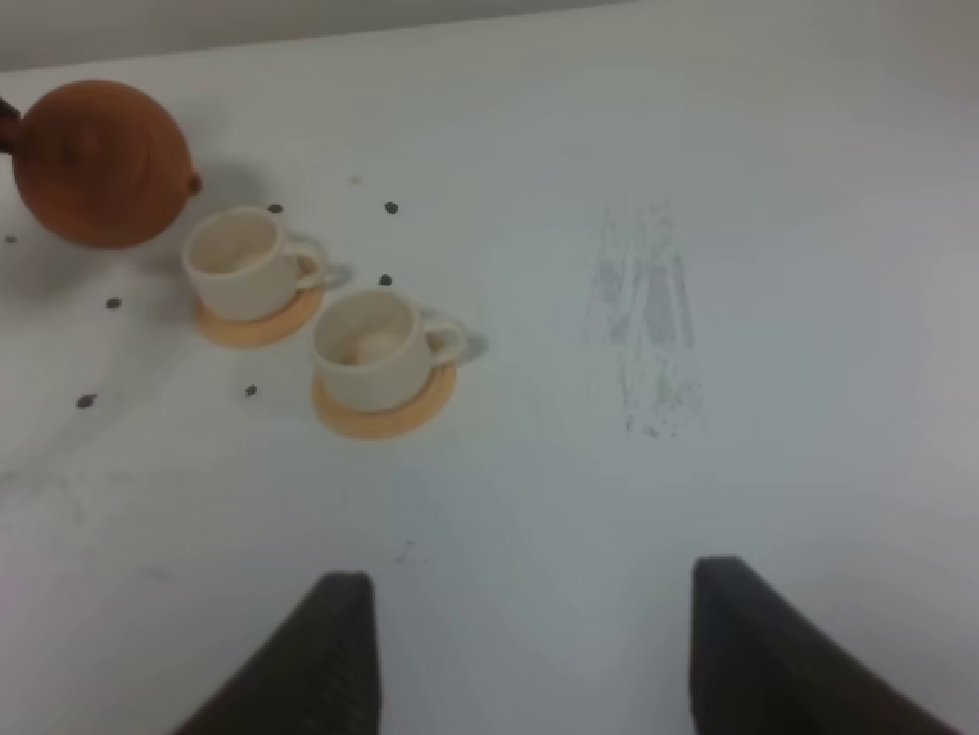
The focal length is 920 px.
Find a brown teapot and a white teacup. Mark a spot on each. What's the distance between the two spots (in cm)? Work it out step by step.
Brown teapot: at (103, 169), depth: about 44.4 cm
White teacup: at (389, 374), depth: about 42.9 cm
Offset across the image: about 16.9 cm
Depth offset = 44.4 - 42.9 = 1.5 cm
Straight-line distance = sqrt(offset across the image^2 + depth offset^2) = sqrt(16.9^2 + 1.5^2) = 17.0 cm
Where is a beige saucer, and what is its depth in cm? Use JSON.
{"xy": [386, 424], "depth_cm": 44.7}
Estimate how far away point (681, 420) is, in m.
0.430
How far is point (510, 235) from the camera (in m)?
0.530
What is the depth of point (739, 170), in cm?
54.1
